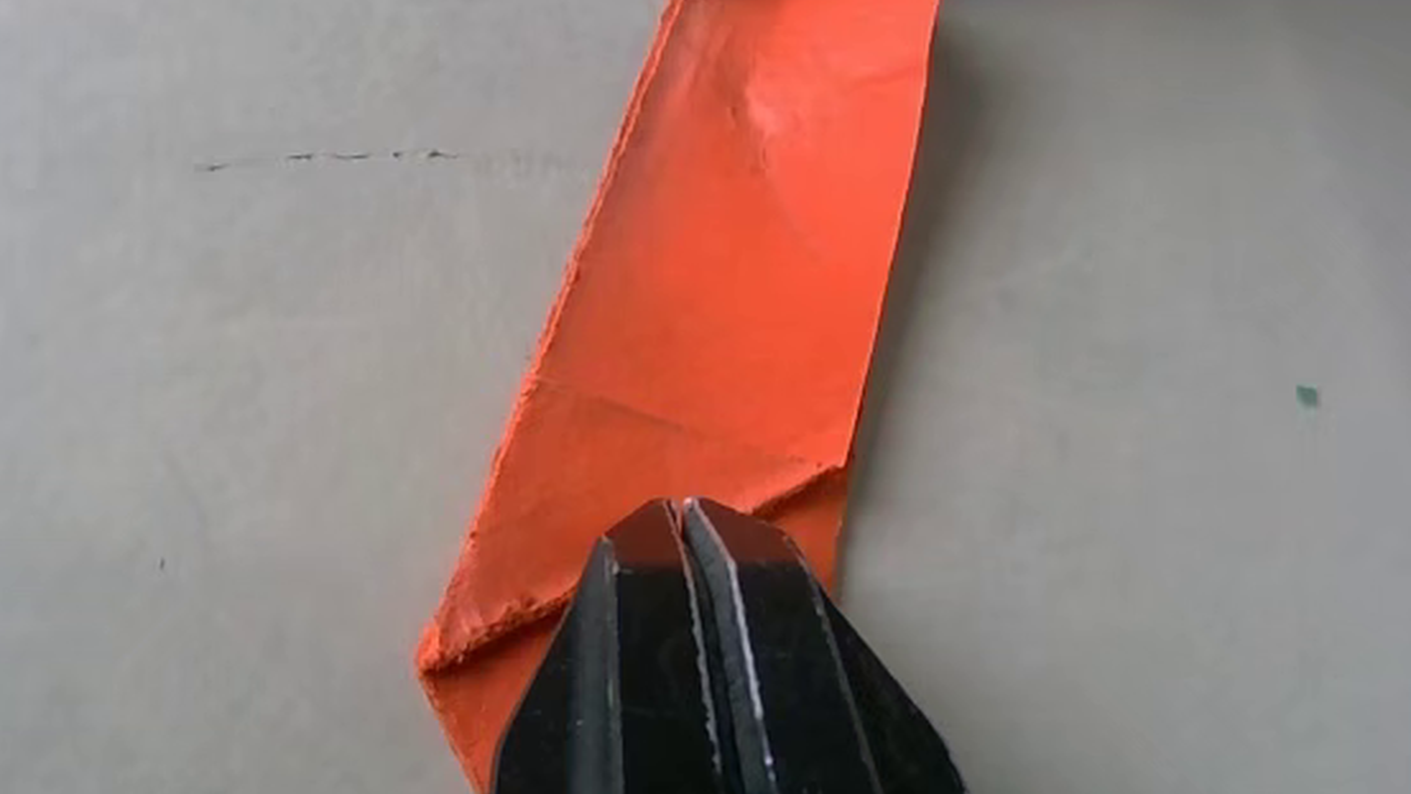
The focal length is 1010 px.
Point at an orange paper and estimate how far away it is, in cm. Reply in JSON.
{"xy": [700, 361], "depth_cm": 11.6}
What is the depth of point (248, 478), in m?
0.108
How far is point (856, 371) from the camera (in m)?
0.117
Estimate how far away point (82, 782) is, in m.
0.094
